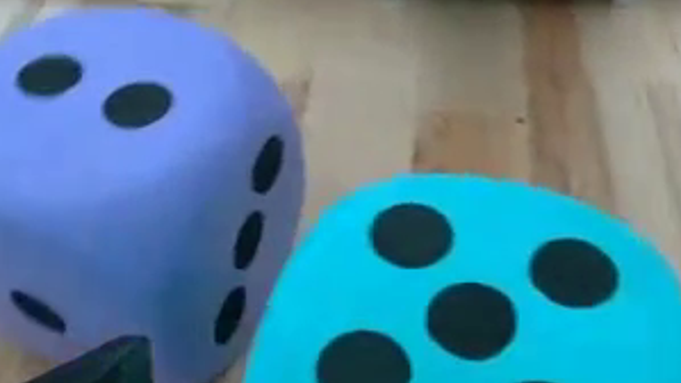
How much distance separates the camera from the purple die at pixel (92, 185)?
16.7 cm
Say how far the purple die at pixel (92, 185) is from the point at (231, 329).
6.2 cm
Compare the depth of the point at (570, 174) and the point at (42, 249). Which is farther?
the point at (570, 174)
